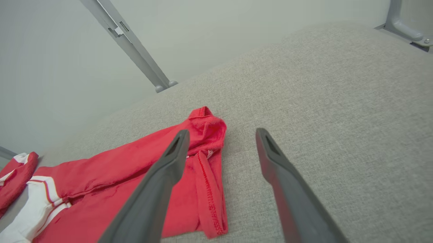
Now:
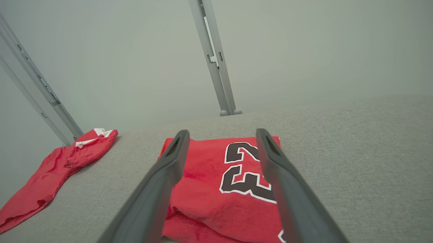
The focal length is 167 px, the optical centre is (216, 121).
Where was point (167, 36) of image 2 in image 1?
[50, 19]
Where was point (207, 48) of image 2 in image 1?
[105, 20]
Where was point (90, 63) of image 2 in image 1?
out of view
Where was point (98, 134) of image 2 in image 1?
[18, 162]
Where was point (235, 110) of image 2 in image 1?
[170, 82]
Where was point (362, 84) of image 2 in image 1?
[283, 19]
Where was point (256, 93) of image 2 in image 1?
[182, 57]
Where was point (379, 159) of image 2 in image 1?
[265, 116]
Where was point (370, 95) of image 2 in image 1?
[294, 27]
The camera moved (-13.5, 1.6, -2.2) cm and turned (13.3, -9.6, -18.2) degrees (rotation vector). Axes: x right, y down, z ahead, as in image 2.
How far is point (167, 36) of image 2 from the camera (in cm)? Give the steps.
Same point in image 1: (50, 19)
Lens distortion: too large to triangulate
Depth: about 69.3 cm
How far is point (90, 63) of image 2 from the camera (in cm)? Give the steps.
Same point in image 1: out of view, so can't triangulate
Depth: about 83.2 cm
